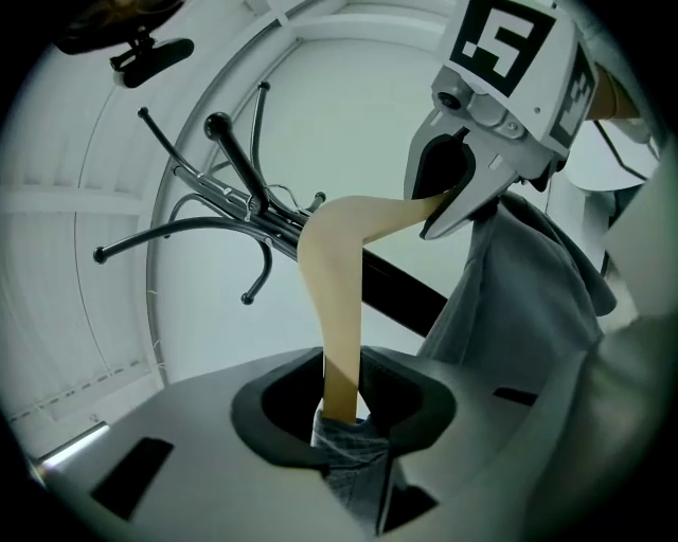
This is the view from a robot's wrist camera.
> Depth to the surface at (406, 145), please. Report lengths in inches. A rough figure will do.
25
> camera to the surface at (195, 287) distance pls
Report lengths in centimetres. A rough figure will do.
78
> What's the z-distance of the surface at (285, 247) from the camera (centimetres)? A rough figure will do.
18
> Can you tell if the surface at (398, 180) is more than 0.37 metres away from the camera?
Yes
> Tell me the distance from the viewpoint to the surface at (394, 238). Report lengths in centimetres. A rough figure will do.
67
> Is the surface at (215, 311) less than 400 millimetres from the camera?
No
